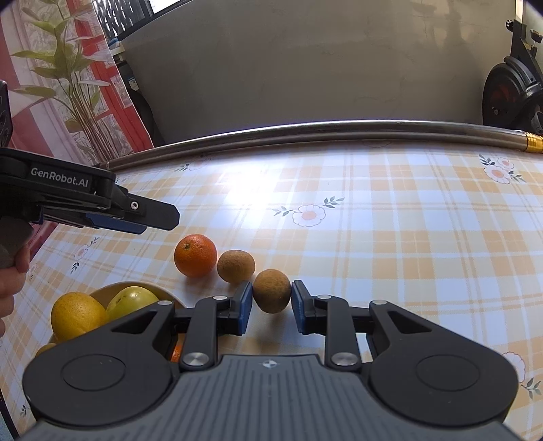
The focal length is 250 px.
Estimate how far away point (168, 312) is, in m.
0.08
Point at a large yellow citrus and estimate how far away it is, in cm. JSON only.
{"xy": [76, 313], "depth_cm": 14.5}
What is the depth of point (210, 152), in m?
0.40
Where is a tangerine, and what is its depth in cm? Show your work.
Position in the image: (195, 254)
Edge pixels: (195, 234), (195, 277)
Apparent size = 277 - 234 = 43 px
Actual size ≈ 3.6 cm
Depth = focal length × actual size / apparent size = 250 × 3.6 / 43 = 20.9 cm
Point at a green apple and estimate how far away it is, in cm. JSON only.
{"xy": [131, 299], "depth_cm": 15.2}
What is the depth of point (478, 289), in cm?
13.2
